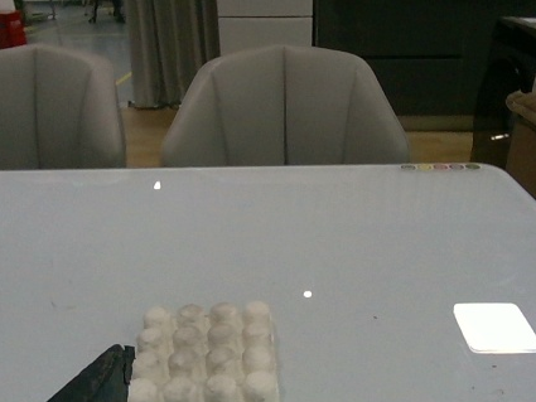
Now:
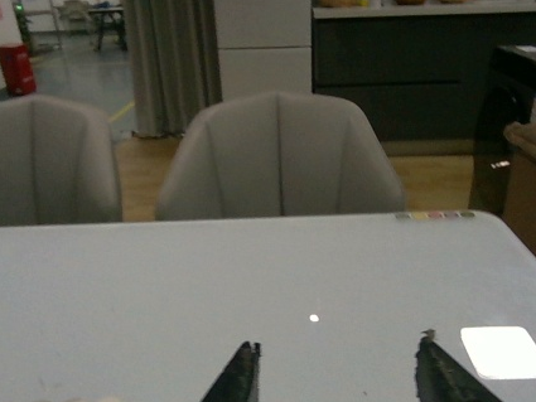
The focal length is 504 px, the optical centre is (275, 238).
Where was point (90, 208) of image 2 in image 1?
[93, 156]
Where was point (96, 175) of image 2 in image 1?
[100, 123]
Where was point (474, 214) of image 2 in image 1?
[480, 167]
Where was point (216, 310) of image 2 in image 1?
[224, 245]
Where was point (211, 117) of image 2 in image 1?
[216, 68]
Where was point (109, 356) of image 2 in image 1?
[119, 283]
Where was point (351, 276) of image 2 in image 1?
[358, 218]
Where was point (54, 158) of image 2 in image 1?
[58, 105]
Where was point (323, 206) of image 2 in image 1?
[328, 159]
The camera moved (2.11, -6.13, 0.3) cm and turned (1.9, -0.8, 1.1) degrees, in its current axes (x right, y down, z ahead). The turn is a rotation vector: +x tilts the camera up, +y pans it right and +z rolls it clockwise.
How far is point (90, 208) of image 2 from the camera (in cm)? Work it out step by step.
Same point in image 1: (93, 156)
Lens distortion: small
Corrected for the turn = (93, 156) rotated by (-1.9, 0.8, -1.1) degrees = (100, 177)
Shift in y = 177 - 208 = -31 px
Pixels from centre = 177 - 238 = -61 px
Depth = (focal length * move down - pixels from centre * move ahead) / shift = (504 * (-6.13) - (-61) * 0.3) / (-31) = (-3089.52 - (-18.3)) / (-31) = -3071.22 / (-31) = 99.1 cm
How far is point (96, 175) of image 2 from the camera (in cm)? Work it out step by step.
Same point in image 1: (100, 123)
Lens distortion: small
Corrected for the turn = (100, 123) rotated by (-1.9, 0.8, -1.1) degrees = (107, 144)
Shift in y = 144 - 175 = -31 px
Pixels from centre = 144 - 238 = -94 px
Depth = (focal length * move down - pixels from centre * move ahead) / shift = (504 * (-6.13) - (-94) * 0.3) / (-31) = (-3089.52 - (-28.2)) / (-31) = -3061.32 / (-31) = 98.8 cm
